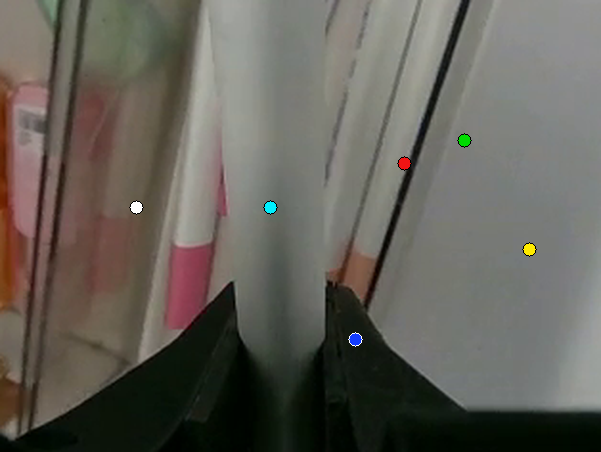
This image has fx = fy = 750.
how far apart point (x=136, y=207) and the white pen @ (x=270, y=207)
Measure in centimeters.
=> Approximately 15.4 centimeters.
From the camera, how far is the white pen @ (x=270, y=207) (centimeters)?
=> Approximately 9.3 centimeters.
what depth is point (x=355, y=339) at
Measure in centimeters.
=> Approximately 10.8 centimeters.
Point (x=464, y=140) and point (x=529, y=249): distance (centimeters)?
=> Approximately 3.5 centimeters.
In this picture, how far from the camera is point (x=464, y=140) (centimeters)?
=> Approximately 20.0 centimeters.
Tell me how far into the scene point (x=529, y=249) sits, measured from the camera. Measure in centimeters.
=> Approximately 20.4 centimeters.
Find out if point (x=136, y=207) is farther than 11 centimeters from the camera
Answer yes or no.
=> Yes.
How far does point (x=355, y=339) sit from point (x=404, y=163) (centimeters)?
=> Approximately 10.4 centimeters.
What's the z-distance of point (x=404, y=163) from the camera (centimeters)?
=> Approximately 20.5 centimeters.
